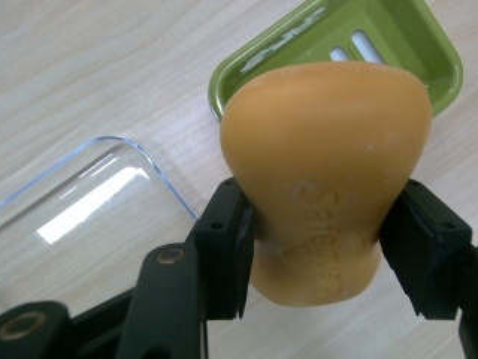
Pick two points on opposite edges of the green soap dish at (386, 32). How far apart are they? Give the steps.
True size ≈ 12.8 cm
Edge pixels: (225, 60), (458, 55)
Size in the image = √((458 − 225)² + (60 − 55)²) = 233 px
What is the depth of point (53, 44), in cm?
18.7
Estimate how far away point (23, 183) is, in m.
0.189
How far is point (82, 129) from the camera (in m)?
0.192
